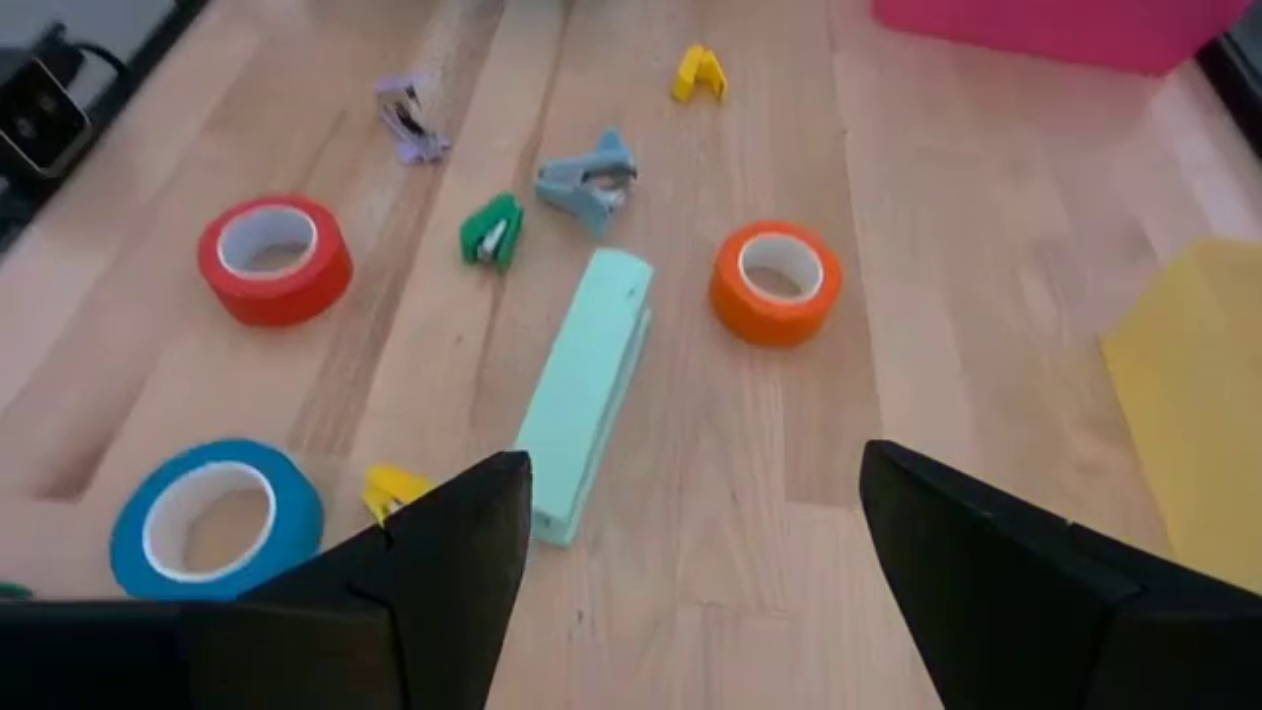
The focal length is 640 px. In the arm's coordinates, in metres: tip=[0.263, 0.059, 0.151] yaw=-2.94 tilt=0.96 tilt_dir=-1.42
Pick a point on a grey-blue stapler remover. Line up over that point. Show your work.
Grey-blue stapler remover: pixel (588, 178)
Where the gripper would land: (632, 642)
Error right in the image ≈ -0.027 m
Error up in the image ≈ 0.227 m
Image right, in the arm's axes = (cos(yaw), sin(yaw)) = (cos(-2.94), sin(-2.94)) = (-0.980, -0.200)
Image up, in the arm's axes = (-sin(yaw), cos(yaw)) = (0.200, -0.980)
Move = error right × image right + error up × image up = -0.027 × (-0.980, -0.200) + 0.227 × (0.200, -0.980) = (0.072, -0.217) m
Target = tip + move = (0.263, 0.059) + (0.072, -0.217) = (0.335, -0.158) m
Length of the move = √(0.072² + (-0.217)²) = 0.229 m
Lined up to begin with (within 0.02 m)? 0.229 ≥ 0.02, so no
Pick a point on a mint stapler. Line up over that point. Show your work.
Mint stapler: pixel (590, 385)
Where the gripper would land: (632, 642)
Error right in the image ≈ -0.020 m
Error up in the image ≈ 0.082 m
Image right, in the arm's axes = (cos(yaw), sin(yaw)) = (cos(-2.94), sin(-2.94)) = (-0.980, -0.200)
Image up, in the arm's axes = (-sin(yaw), cos(yaw)) = (0.200, -0.980)
Move = error right × image right + error up × image up = -0.020 × (-0.980, -0.200) + 0.082 × (0.200, -0.980) = (0.036, -0.076) m
Target = tip + move = (0.263, 0.059) + (0.036, -0.076) = (0.299, -0.017) m
Length of the move = √(0.036² + (-0.076)²) = 0.084 m
Lined up to begin with (within 0.02 m)? 0.084 ≥ 0.02, so no
